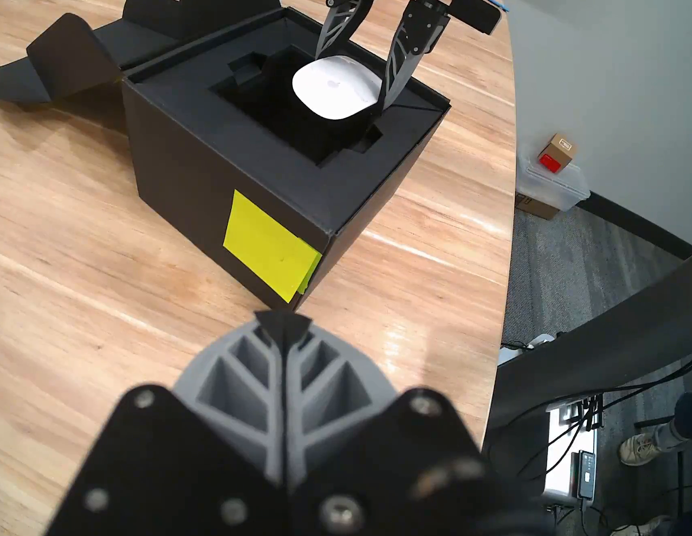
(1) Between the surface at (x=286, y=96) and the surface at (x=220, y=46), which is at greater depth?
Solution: The surface at (x=286, y=96)
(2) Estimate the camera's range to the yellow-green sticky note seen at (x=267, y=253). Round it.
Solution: 12 inches
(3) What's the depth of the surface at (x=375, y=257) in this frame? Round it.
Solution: 18 inches
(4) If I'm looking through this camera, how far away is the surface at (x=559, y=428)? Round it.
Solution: 35 inches
